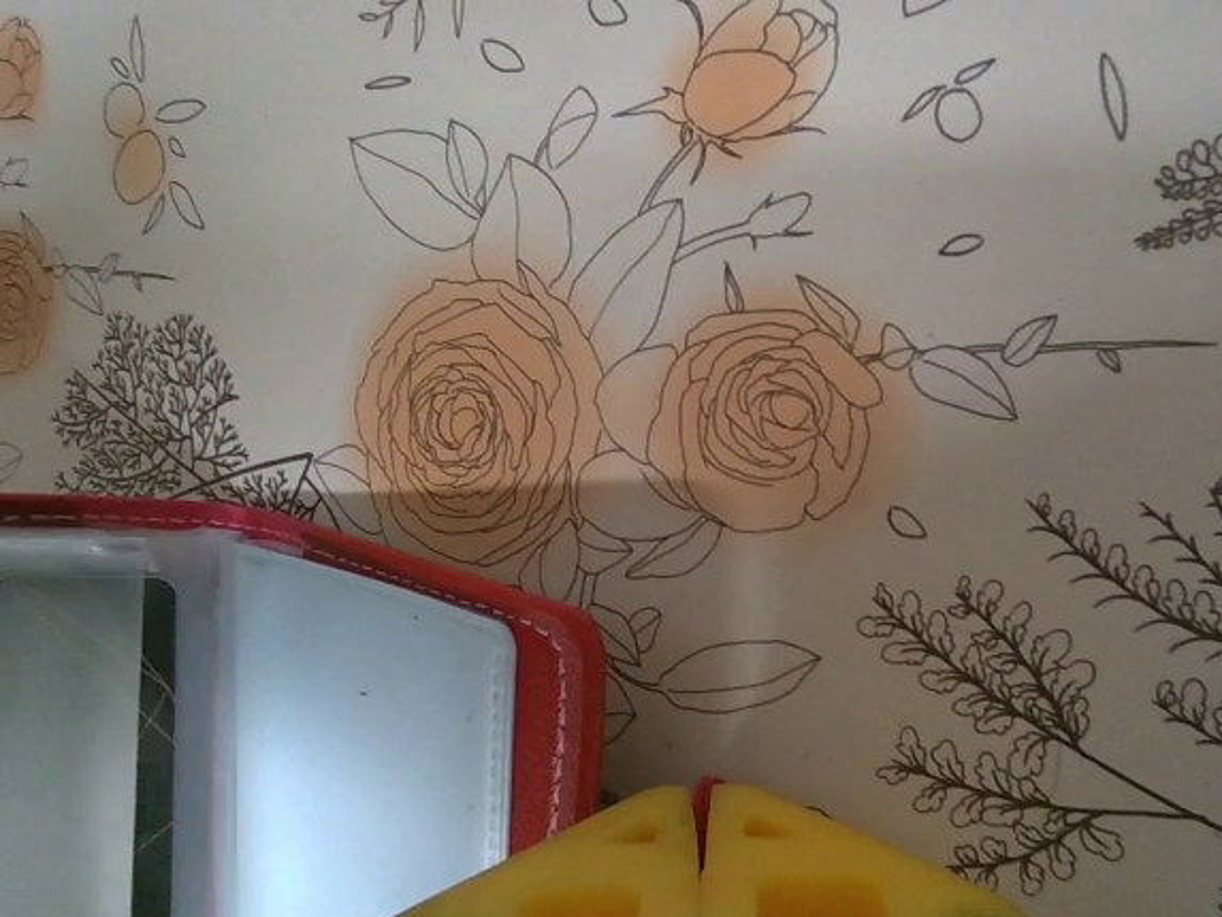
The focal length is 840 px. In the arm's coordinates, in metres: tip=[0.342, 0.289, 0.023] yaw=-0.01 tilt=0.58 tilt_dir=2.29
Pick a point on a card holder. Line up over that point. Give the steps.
Card holder: pixel (544, 715)
Where the gripper would land: (727, 802)
Error right in the image ≈ -0.016 m
Error up in the image ≈ 0.013 m
Image right, in the arm's axes = (cos(yaw), sin(yaw)) = (cos(-0.01), sin(-0.01)) = (1.000, -0.010)
Image up, in the arm's axes = (-sin(yaw), cos(yaw)) = (0.010, 1.000)
Move = error right × image right + error up × image up = -0.016 × (1.000, -0.010) + 0.013 × (0.010, 1.000) = (-0.016, 0.013) m
Goal = tip + move = (0.342, 0.289) + (-0.016, 0.013) = (0.326, 0.302) m
Length of the move = √((-0.016)² + 0.013²) = 0.021 m
Lined up before the move (within 0.02 m)? 0.021 ≥ 0.02, so no
